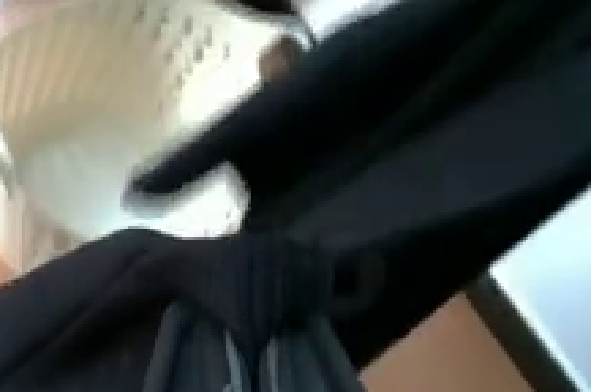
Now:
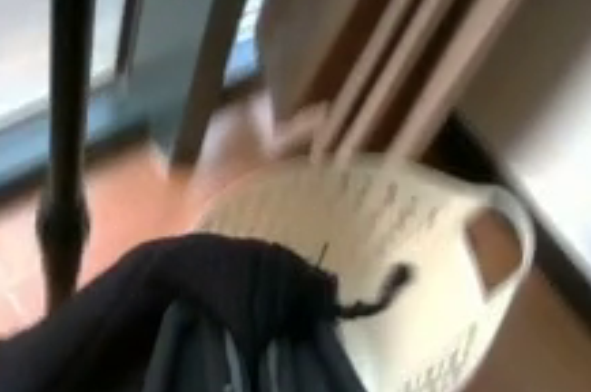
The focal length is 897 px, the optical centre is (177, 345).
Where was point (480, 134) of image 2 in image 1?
out of view
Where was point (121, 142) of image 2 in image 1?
out of view
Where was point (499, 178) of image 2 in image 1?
[293, 17]
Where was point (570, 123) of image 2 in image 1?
out of view
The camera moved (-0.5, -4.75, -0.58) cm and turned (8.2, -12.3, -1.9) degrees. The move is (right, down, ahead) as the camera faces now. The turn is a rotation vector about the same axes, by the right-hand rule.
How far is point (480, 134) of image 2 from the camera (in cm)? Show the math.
Same point in image 1: out of view, so can't triangulate
Estimated depth ≈ 159.8 cm
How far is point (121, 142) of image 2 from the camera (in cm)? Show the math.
Same point in image 1: out of view, so can't triangulate
Estimated depth ≈ 163.3 cm
